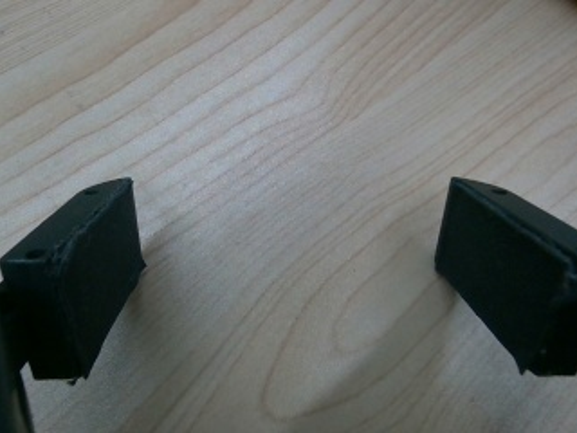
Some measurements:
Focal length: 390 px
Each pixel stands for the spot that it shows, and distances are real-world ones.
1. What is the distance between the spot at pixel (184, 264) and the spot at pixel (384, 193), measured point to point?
6.1cm
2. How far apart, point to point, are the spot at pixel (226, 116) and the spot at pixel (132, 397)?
8.3cm
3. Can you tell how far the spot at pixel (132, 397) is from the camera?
9.0cm
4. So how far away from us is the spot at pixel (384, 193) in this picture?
11.7cm
